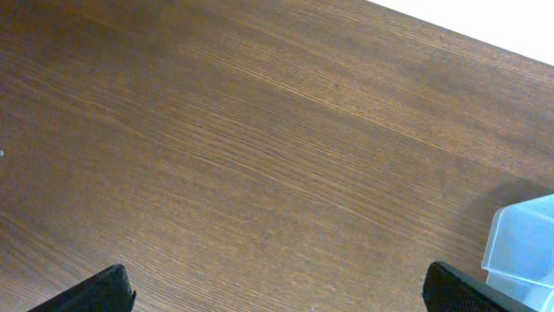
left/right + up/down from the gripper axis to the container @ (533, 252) Move the gripper 25.3 cm right and 13.5 cm down.
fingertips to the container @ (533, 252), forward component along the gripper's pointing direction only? About 16.9 cm.
